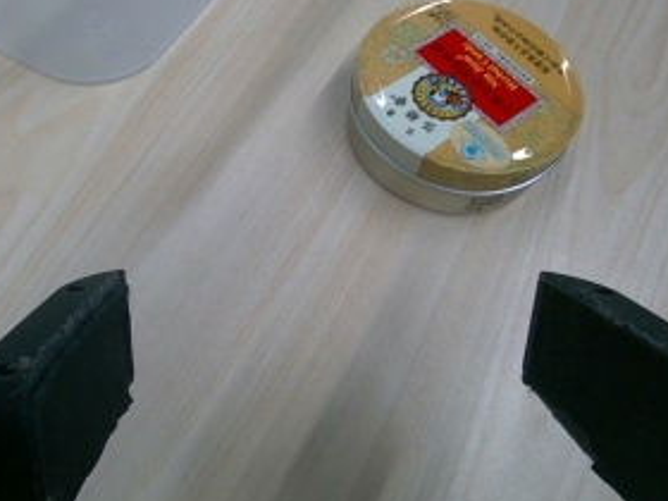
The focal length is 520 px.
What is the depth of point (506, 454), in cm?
13.8
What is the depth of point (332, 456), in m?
0.135
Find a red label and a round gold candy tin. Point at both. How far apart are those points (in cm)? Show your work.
Red label: at (456, 58), depth: about 16.1 cm
Round gold candy tin: at (464, 118), depth: about 15.2 cm
Difference across the image: about 2.2 cm
Depth difference = 16.1 - 15.2 = 0.9 cm
Total distance = sqrt(difference across the image^2 + depth difference^2) = sqrt(2.2^2 + 0.9^2) = 2.4 cm
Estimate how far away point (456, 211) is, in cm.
16.2
